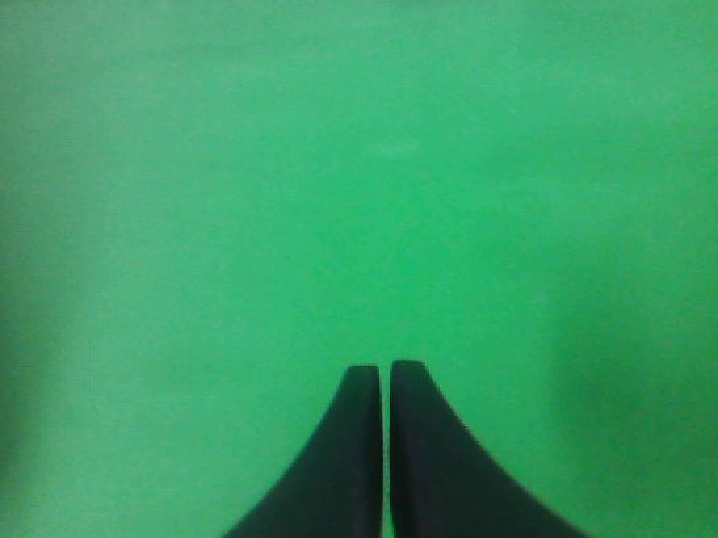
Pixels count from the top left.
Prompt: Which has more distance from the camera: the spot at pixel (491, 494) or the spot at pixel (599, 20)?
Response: The spot at pixel (599, 20), I'd say.

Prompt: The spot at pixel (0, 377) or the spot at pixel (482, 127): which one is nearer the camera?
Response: The nearer one is the spot at pixel (482, 127).

